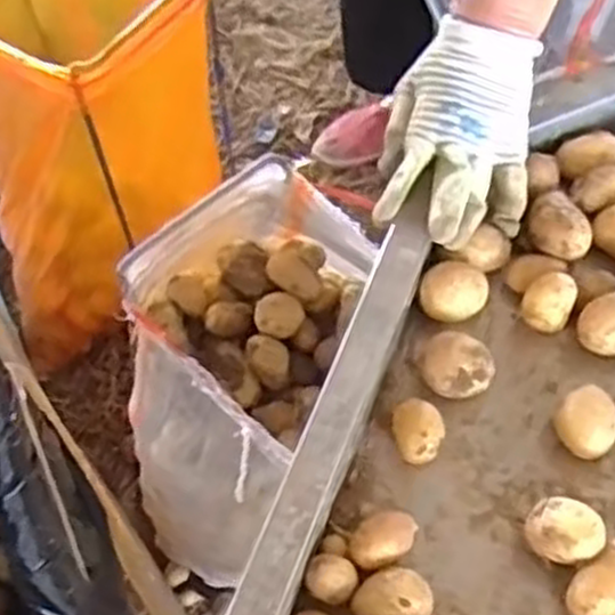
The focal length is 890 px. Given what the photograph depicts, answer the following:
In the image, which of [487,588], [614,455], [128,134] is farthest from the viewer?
[128,134]

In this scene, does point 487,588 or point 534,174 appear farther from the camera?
point 534,174

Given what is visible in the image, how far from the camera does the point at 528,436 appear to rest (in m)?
0.559

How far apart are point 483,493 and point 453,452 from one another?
3.2 cm

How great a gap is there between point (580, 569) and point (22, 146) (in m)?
0.812

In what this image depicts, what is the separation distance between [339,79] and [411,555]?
1.249 metres

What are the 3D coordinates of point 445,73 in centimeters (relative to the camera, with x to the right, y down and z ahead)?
(9.2, -15.5, 61.4)

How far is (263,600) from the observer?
44.3 cm

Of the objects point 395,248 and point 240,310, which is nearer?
point 395,248

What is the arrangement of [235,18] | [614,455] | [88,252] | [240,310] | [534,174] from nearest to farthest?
[614,455] → [534,174] → [240,310] → [88,252] → [235,18]

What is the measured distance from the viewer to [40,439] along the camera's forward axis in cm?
63.7

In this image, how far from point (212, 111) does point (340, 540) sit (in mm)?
696

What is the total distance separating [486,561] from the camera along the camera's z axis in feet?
1.664

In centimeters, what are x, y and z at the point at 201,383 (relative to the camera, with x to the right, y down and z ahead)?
(-8.7, 6.4, 72.9)

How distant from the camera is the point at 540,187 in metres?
0.634

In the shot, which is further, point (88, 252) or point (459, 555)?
point (88, 252)

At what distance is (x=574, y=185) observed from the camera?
0.631 m

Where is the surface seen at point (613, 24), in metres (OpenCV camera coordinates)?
(0.312, -0.286, 0.941)

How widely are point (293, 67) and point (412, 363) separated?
1.163m

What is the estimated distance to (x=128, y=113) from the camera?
3.070 ft

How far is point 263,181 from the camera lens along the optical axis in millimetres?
824

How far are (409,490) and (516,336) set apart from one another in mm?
138

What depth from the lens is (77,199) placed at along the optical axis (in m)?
1.028
